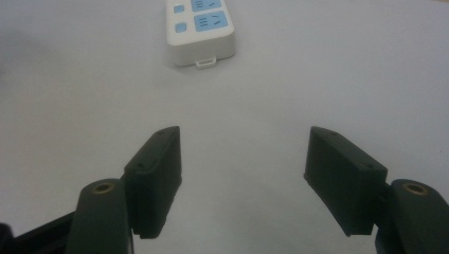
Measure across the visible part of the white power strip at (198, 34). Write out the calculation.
Real span ~ 7.0 cm
Endpoints: (167, 34), (233, 34)
Apparent span = 233 - 167 = 66 px
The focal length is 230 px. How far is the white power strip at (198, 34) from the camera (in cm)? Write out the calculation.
Distance from the camera = focal length * real span / apparent span = 230 * 7.0 / 66 = 24.4 cm
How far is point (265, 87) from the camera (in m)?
0.224
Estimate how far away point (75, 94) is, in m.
0.246
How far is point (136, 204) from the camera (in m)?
0.069
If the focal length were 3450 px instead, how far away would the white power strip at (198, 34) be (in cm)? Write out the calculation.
Distance from the camera = focal length * real span / apparent span = 3450 * 7.0 / 66 = 365.9 cm
